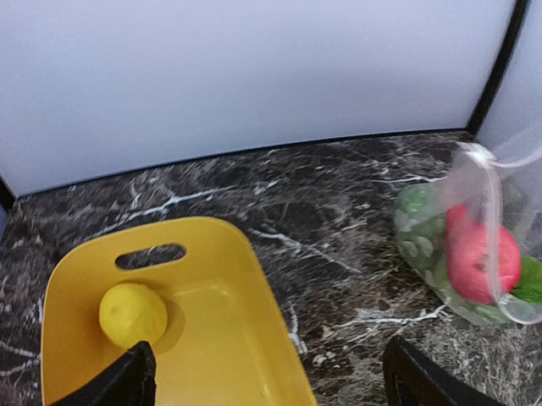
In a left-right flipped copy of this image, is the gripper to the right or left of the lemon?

left

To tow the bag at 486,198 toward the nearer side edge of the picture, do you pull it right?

yes

